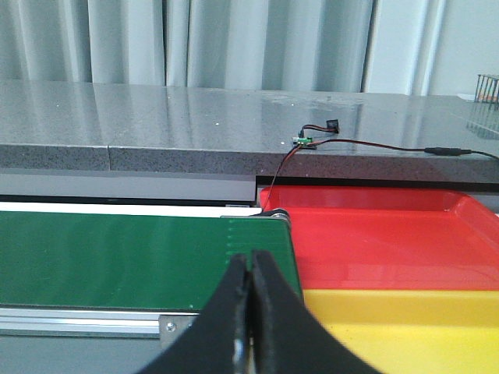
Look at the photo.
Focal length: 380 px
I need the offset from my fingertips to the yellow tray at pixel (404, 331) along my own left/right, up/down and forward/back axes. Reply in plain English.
It needs 5.6 inches to the right, 7.6 inches down and 7.6 inches forward.

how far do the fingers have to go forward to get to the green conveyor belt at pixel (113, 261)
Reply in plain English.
Something like 7.8 inches.

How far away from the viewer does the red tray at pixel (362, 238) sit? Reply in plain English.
Close to 20.7 inches.

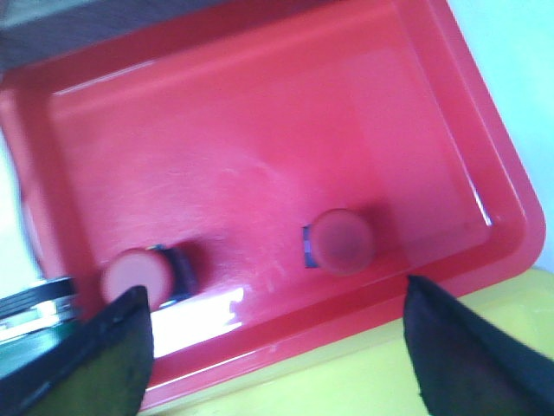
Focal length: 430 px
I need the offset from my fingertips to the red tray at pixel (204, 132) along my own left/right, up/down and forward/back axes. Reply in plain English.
It needs 2.3 inches to the left, 0.1 inches up and 9.0 inches forward.

